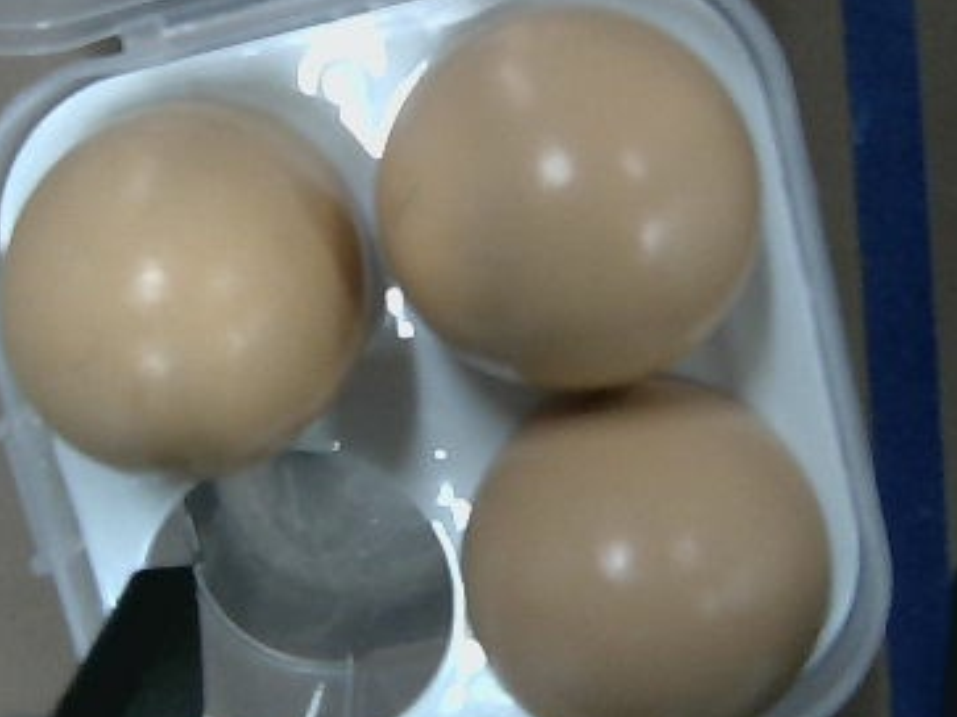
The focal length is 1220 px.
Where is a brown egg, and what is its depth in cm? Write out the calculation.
Pixel: (644, 565)
Edge pixels: (471, 613), (823, 530)
Size in the image = √((823 - 471)² + (613 - 530)²) = 362 px
Real size ≈ 3.9 cm
Depth = focal length · real size / size in the image = 1220 · 3.9 / 362 = 13.1 cm
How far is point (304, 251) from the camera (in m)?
0.129
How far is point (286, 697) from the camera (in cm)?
16.7
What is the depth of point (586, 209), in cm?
11.8
